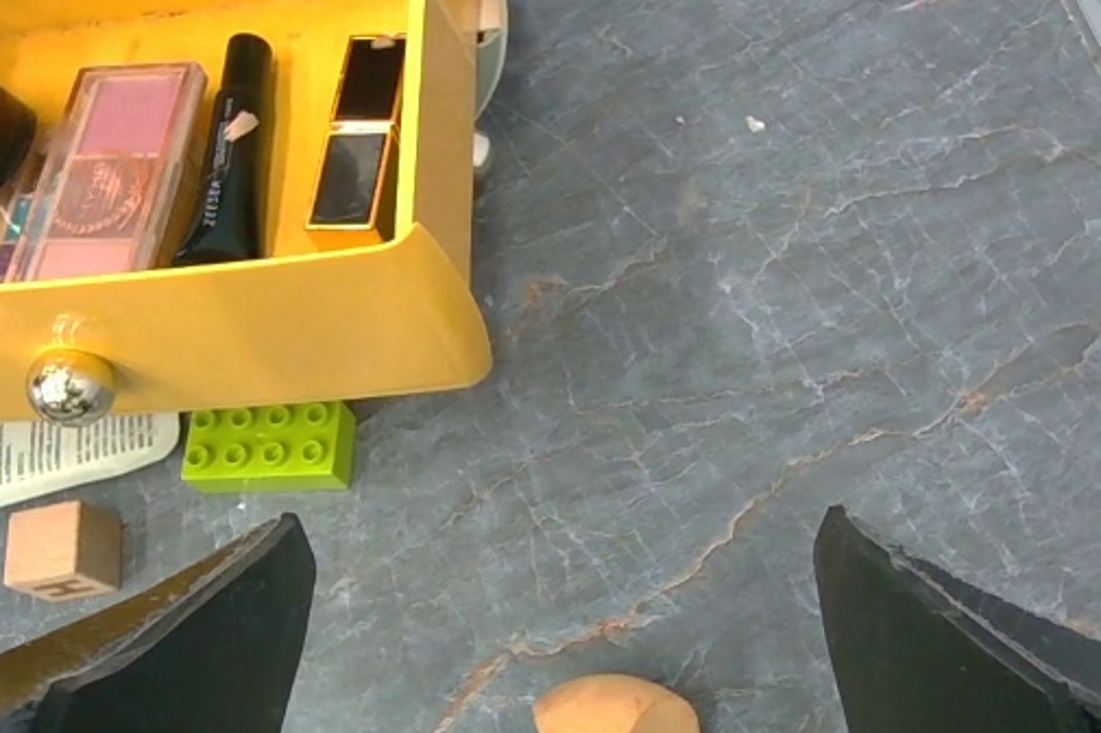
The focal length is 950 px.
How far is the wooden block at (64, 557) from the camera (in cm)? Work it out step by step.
Actual size ≈ 3.9 cm
Edges: (64, 502), (64, 601)
Apparent size = 601 - 502 = 99 px
Depth = focal length × actual size / apparent size = 950 × 3.9 / 99 = 37.4 cm
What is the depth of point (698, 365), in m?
0.379
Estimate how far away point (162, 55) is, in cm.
35.0
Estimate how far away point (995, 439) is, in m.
0.350
